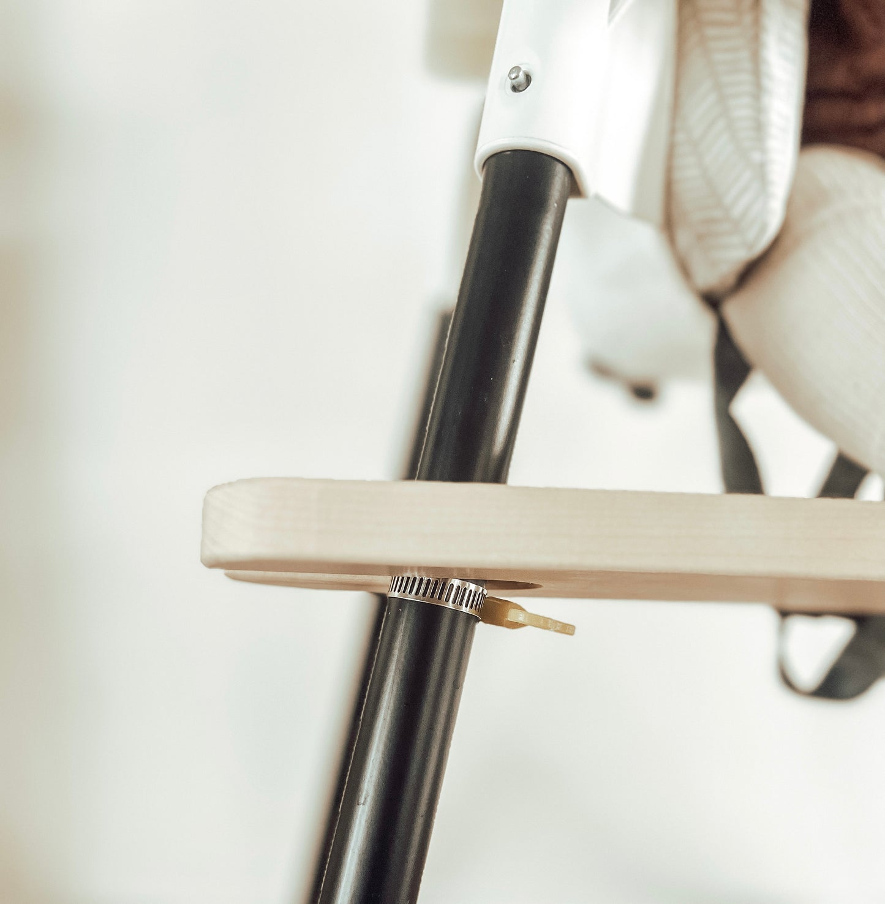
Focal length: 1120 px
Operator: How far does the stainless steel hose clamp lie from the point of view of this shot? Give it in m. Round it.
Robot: 0.33
